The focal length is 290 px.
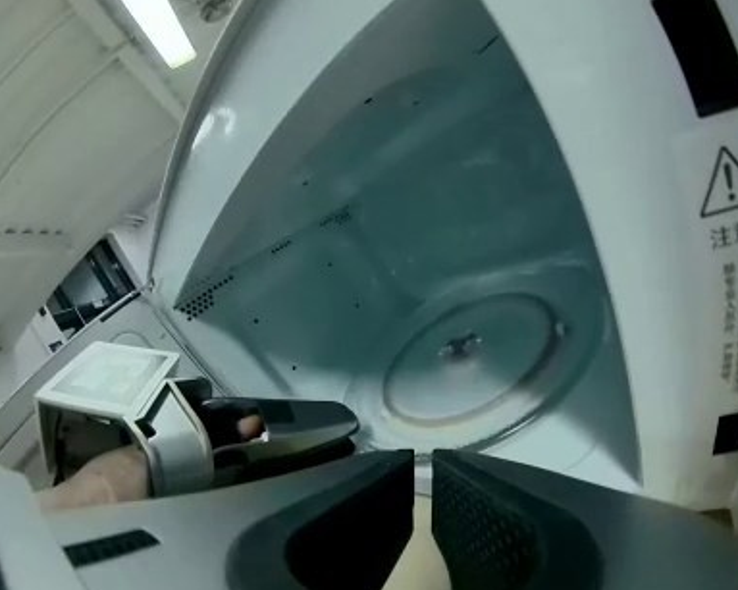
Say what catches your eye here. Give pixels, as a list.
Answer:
- glass turntable plate (473,348)

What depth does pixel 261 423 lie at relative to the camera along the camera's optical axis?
0.534 ft

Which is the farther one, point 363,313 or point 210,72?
point 363,313

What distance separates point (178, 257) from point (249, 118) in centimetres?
11.8

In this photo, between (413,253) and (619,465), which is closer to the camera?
(619,465)

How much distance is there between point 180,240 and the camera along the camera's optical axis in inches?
5.81

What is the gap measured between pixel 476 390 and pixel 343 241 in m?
0.264

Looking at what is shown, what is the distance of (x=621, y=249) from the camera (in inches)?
1.69

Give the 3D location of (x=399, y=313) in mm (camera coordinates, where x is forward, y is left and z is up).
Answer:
(410, -43, -26)

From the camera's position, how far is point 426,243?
14.54 inches

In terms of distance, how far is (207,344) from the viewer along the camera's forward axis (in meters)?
0.246

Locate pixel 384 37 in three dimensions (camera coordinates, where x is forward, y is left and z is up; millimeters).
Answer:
(55, -1, 59)

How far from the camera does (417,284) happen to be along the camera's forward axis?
0.412 m

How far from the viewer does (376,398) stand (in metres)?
0.274

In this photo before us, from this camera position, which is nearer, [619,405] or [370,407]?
[619,405]

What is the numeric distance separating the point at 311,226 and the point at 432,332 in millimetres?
191

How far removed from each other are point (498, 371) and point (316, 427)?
0.452 ft

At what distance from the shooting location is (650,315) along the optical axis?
43 millimetres
